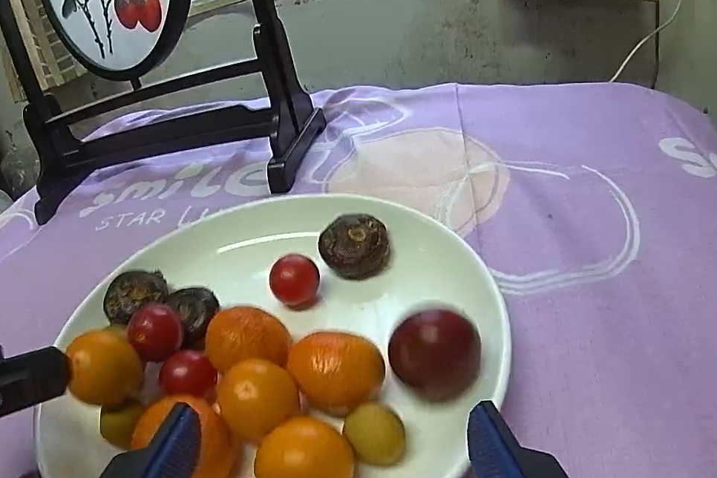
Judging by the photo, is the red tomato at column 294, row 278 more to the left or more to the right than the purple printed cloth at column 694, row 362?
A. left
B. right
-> A
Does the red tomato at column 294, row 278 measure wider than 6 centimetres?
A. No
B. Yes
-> A
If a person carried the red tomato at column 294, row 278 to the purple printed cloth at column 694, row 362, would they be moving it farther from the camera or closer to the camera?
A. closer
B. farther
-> A
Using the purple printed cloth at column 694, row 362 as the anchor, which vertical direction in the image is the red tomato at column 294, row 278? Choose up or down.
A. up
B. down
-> A
